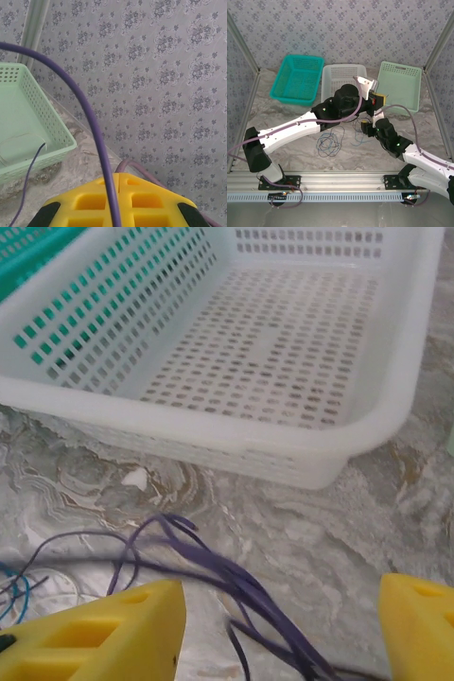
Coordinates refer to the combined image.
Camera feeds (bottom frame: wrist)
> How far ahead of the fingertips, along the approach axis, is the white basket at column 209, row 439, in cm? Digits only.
7.4
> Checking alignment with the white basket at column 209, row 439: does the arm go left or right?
left
